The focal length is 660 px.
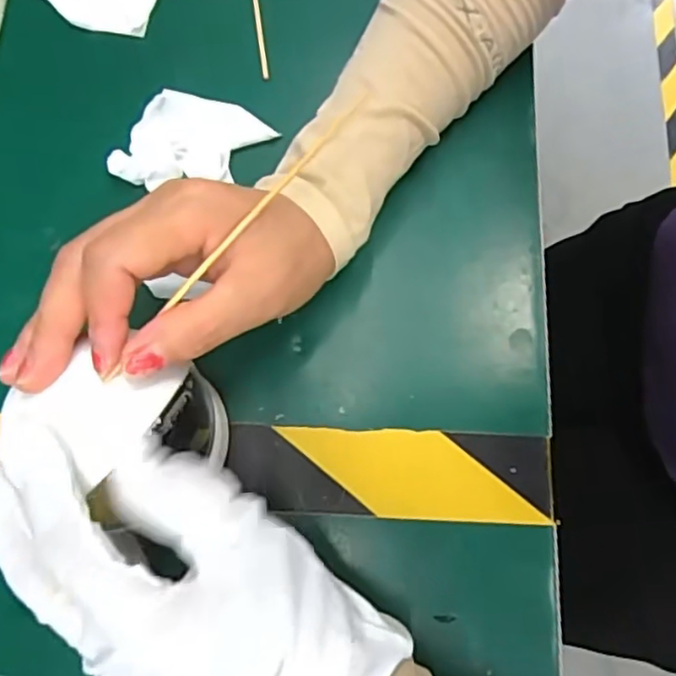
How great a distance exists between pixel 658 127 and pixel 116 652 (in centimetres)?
132.3

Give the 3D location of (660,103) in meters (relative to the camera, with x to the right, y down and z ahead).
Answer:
(0.614, -0.447, 1.212)

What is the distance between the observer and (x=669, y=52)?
3.928 ft

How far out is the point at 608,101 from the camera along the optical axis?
3.989ft

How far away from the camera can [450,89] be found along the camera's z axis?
0.992 feet

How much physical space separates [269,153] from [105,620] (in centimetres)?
23.1

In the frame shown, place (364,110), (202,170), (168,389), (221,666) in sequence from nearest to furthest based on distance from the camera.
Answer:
(221,666), (168,389), (364,110), (202,170)

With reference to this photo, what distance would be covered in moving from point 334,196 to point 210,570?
0.151 meters

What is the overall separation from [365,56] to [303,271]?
0.383 ft

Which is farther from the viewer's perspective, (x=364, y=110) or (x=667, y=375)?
(x=667, y=375)

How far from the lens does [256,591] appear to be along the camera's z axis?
0.711 feet

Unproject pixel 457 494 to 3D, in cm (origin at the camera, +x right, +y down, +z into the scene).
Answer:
(5.4, 7.0, 30.1)

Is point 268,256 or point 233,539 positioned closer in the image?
point 233,539

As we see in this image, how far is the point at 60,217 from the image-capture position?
339mm

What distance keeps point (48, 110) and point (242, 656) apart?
0.298 metres

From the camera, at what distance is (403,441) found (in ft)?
1.004

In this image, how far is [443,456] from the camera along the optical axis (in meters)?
0.304

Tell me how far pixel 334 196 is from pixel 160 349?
99 millimetres

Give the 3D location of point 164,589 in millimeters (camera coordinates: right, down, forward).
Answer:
(-54, 78, 214)

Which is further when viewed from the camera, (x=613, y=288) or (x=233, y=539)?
(x=613, y=288)

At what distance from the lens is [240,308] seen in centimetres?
23.9

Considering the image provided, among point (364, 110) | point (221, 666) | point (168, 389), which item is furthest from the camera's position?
point (364, 110)

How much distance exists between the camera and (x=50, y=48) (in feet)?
1.214
